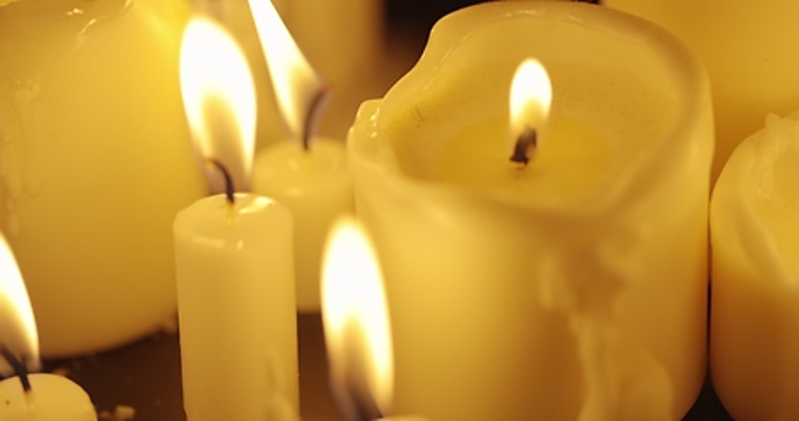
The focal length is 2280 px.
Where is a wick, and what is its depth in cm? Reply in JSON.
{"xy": [315, 114], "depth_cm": 49.5}
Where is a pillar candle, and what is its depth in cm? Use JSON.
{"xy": [306, 200], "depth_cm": 48.8}
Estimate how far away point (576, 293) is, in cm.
42.9
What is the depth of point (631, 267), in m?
0.430
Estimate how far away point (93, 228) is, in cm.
48.1
